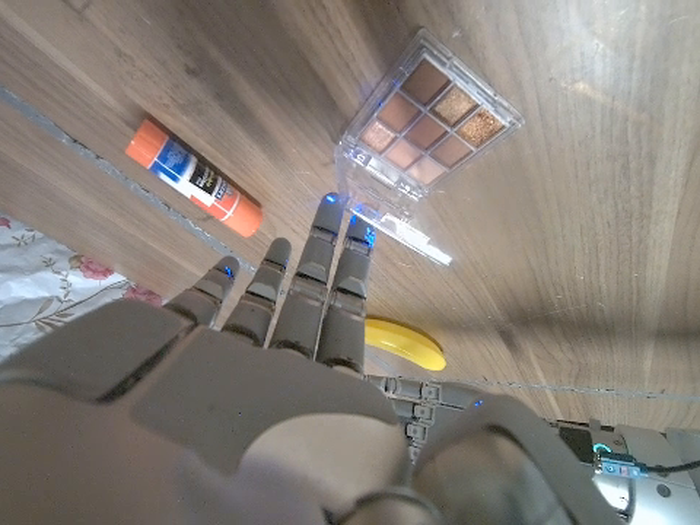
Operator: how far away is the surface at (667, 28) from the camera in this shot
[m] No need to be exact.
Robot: 0.14
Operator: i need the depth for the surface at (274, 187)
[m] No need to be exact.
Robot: 0.26
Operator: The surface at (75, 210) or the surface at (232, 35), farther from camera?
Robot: surface at (75, 210)
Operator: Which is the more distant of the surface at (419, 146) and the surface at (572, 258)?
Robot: surface at (572, 258)
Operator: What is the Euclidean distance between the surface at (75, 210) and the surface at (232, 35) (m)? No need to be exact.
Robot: 0.31
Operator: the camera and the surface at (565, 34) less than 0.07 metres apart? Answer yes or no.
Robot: No.
